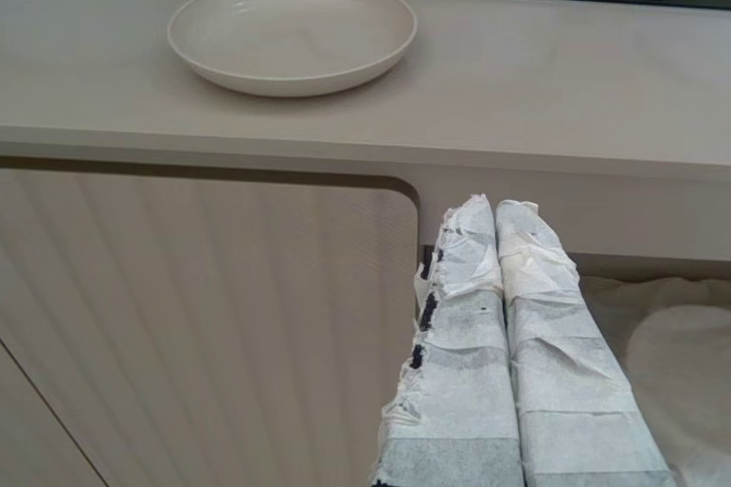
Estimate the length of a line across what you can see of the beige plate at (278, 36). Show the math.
Real size ≈ 19.3 cm
Edges: (169, 36), (414, 36)
Size in the image = 414 - 169 = 245 px
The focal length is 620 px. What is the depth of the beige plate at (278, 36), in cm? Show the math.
Depth = focal length · real size / size in the image = 620 · 19.3 / 245 = 48.8 cm
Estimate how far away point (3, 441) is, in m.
0.726
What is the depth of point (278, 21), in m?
0.549
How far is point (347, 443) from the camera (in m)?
0.708
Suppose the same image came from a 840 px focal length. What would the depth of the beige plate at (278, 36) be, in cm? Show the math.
Depth = focal length · real size / size in the image = 840 · 19.3 / 245 = 66.2 cm
